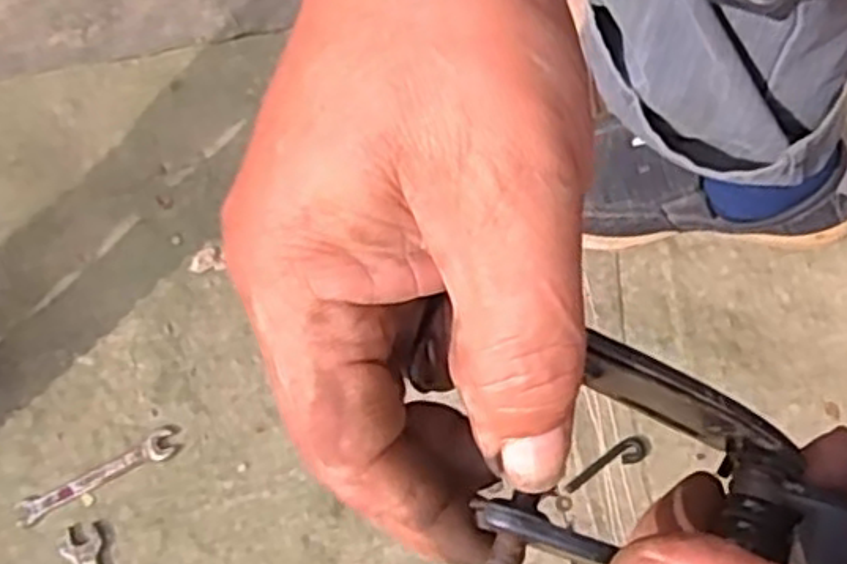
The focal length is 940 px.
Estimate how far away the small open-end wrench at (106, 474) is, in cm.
66.3
